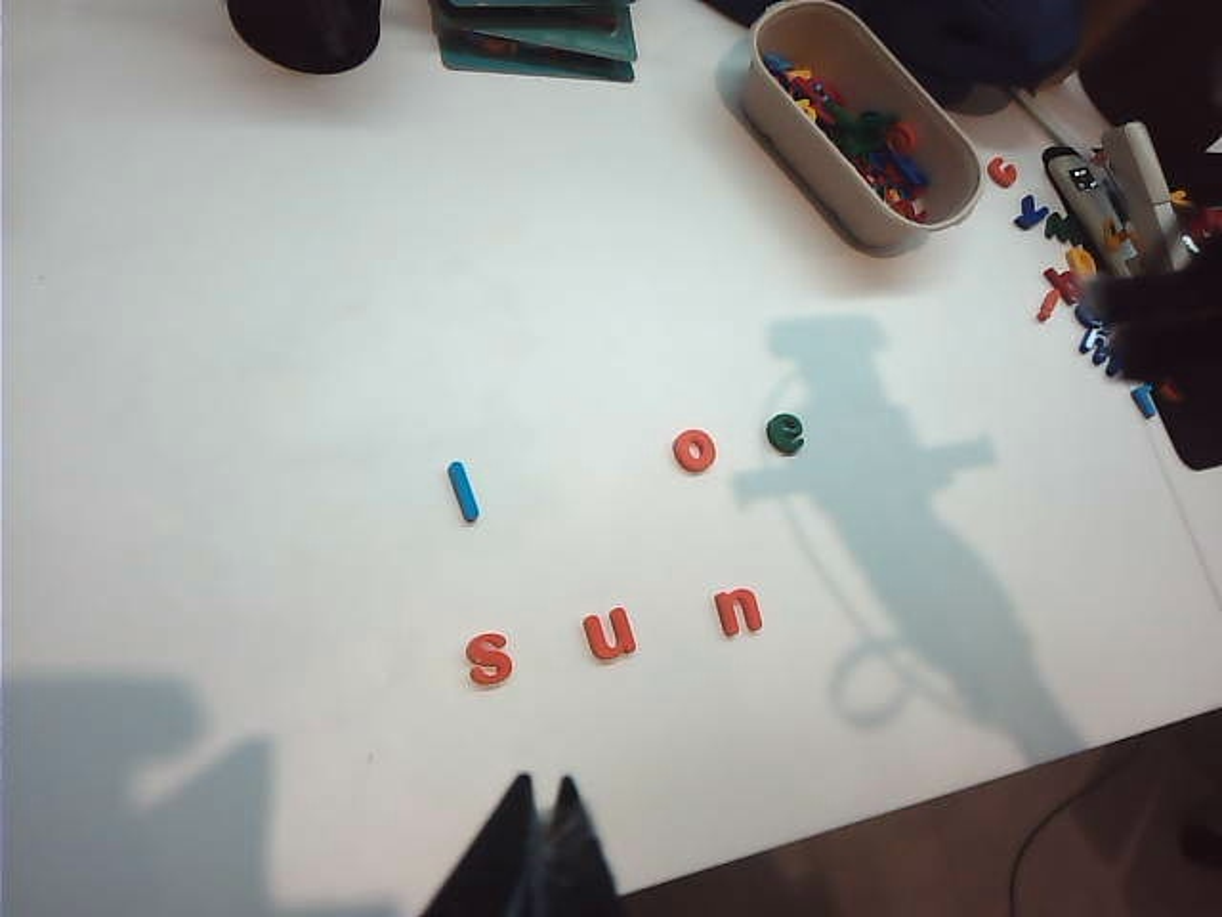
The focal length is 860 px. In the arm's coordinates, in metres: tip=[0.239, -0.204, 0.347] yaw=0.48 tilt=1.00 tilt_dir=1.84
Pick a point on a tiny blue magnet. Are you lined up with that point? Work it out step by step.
Tiny blue magnet: at (455, 469)
Spot straight below the gripper: (359, 867)
Offset right in the picture ~ 0.018 m
Offset up in the picture ~ 0.184 m
Picture right, in the arm's axes = (cos(yaw), sin(yaw)) = (cos(0.48), sin(0.48)) = (0.887, 0.462)
Picture up, in the arm's axes = (-sin(yaw), cos(yaw)) = (-0.462, 0.887)
Move = offset right * picture right + offset up * picture up = 0.018 * (0.887, 0.462) + 0.184 * (-0.462, 0.887) = (-0.069, 0.172) m
Goal = tip + move = (0.239, -0.204) + (-0.069, 0.172) = (0.170, -0.032) m
Distance to move = sqrt((-0.069)**2 + 0.172**2) = 0.185 m
Lined up (within 0.02 m)? 0.185 >= 0.02, so no
